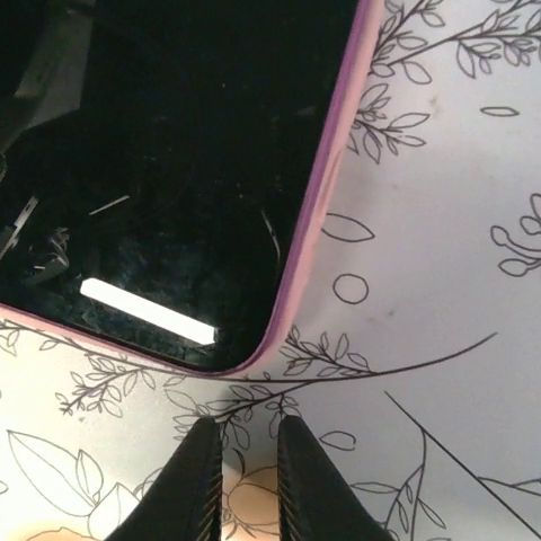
Query: lateral/vertical alignment correction for the pink soft-edged phone case seen at (x=361, y=44)
Result: 0.6 inches to the right and 2.8 inches up, roughly.
Query: How far is the pink soft-edged phone case seen at (x=361, y=44) beyond where the jaws currently end, along the gripper axis?
Result: Roughly 0.3 inches.
